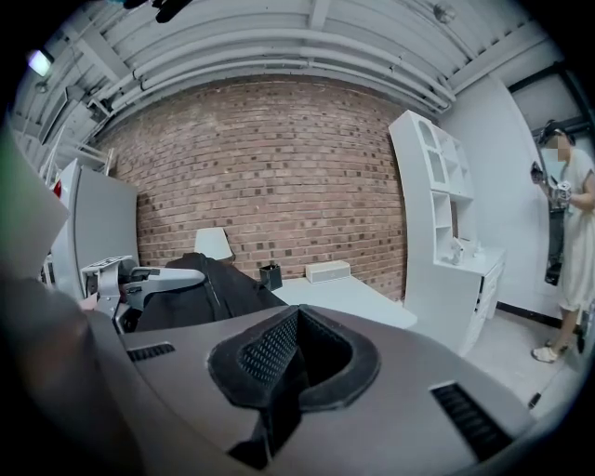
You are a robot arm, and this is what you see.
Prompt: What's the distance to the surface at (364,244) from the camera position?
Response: approximately 979mm

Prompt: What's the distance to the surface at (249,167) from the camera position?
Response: approximately 855mm

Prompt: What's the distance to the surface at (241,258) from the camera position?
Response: approximately 867mm

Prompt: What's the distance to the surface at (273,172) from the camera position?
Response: approximately 878mm

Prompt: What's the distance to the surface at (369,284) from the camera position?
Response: approximately 1000mm

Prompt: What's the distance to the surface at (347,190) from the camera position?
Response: approximately 948mm

